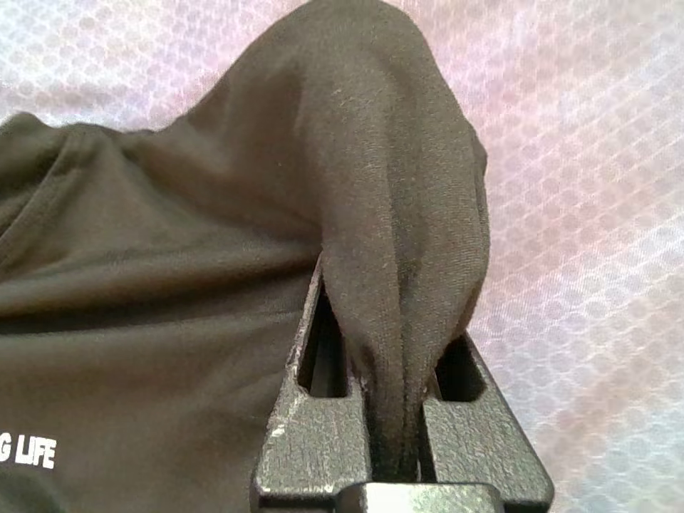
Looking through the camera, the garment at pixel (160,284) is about 15.3 cm away.
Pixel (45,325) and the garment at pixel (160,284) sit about 4.6 cm from each other.
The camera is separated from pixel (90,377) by 15.2 cm.
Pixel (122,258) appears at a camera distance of 15.6 cm.
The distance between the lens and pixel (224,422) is 15.0 cm.
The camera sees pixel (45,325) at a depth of 15.8 cm.
